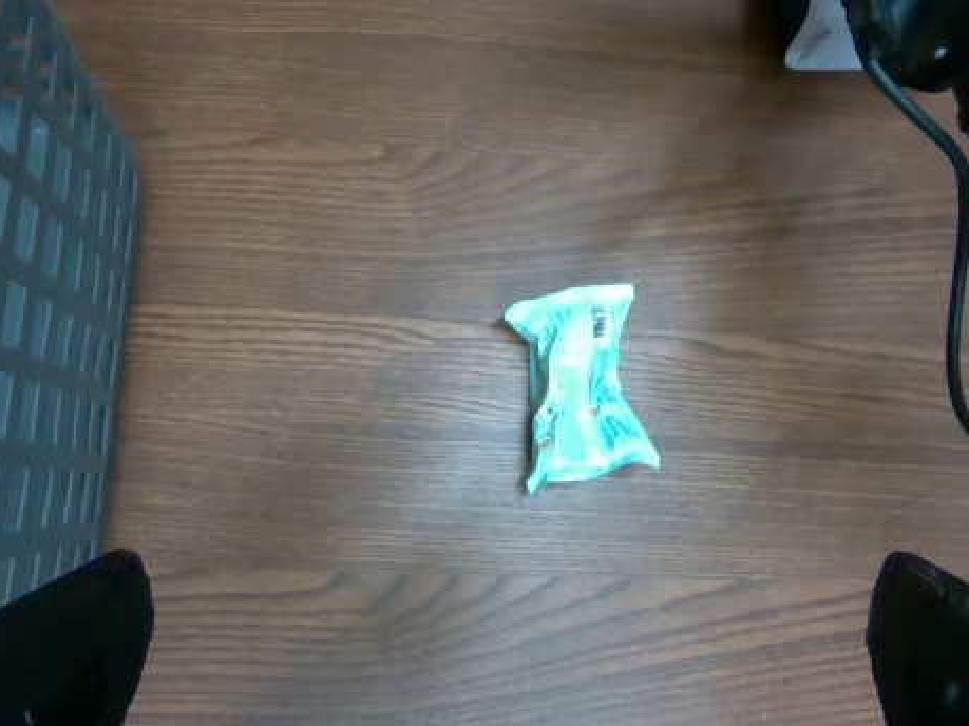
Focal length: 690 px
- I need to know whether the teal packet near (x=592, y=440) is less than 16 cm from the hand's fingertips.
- no
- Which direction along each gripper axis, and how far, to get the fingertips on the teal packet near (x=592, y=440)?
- right 5.6 cm, down 16.5 cm, forward 28.5 cm
